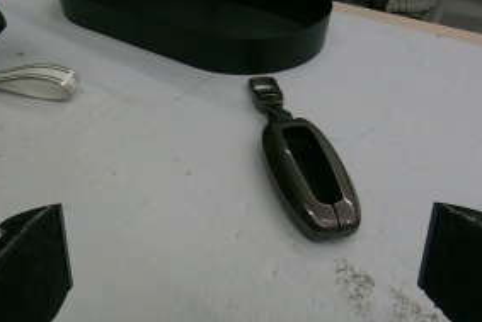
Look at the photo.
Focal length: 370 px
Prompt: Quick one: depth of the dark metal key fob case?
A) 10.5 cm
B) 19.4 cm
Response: B)

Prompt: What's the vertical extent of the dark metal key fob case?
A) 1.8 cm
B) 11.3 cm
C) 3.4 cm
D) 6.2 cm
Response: A)

